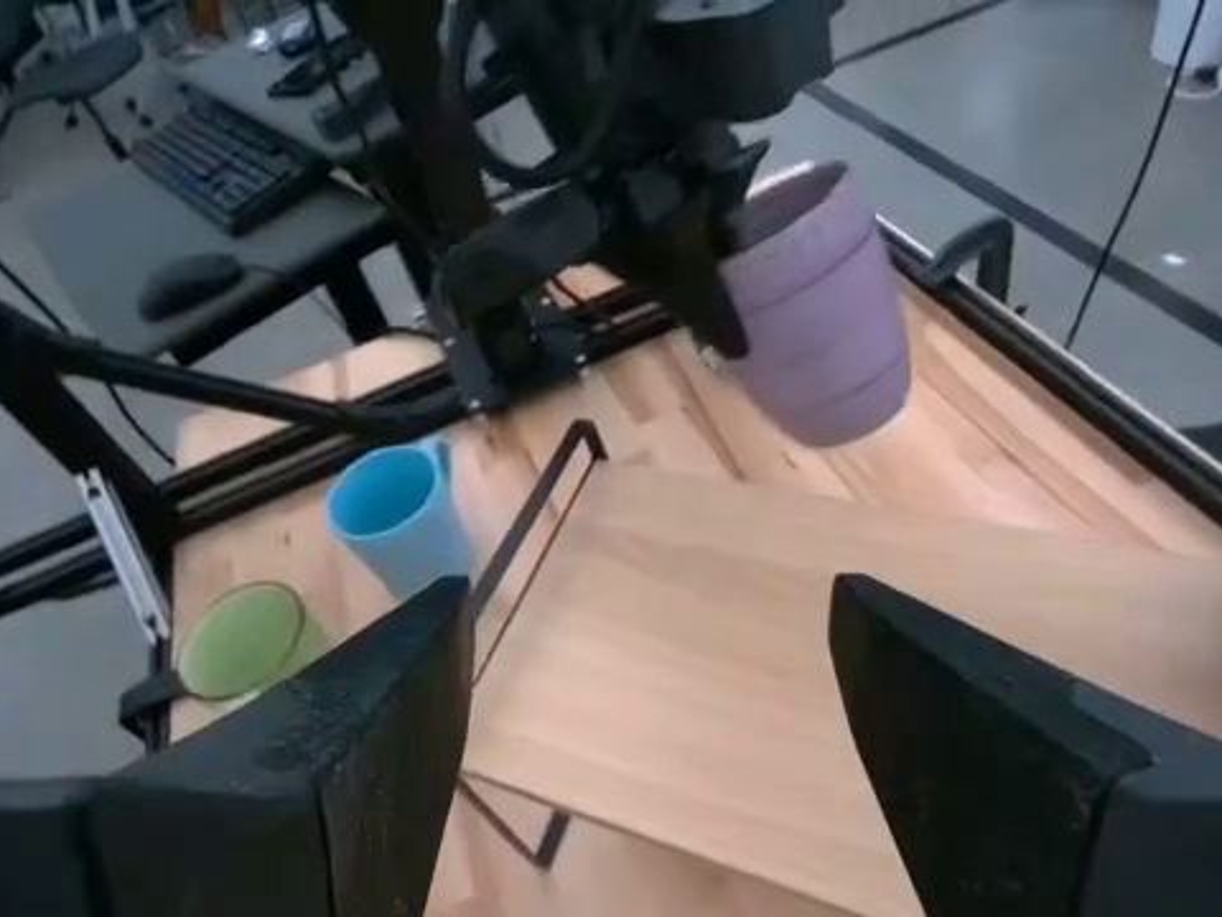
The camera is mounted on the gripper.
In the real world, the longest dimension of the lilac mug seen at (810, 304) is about 12.3 cm.
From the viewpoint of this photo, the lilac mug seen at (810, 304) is 32.8 cm away.
